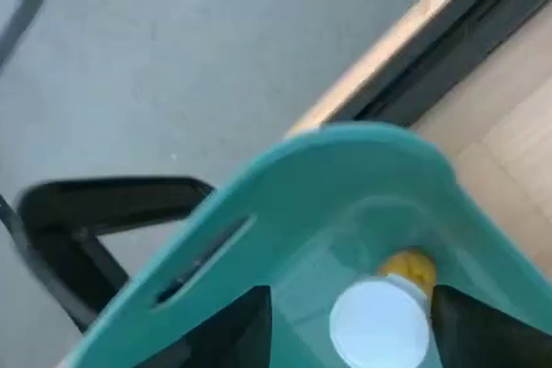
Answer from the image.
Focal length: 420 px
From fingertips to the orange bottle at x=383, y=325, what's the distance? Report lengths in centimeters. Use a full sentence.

Measured at the fingertips, my distance to the orange bottle at x=383, y=325 is 1.1 centimeters.

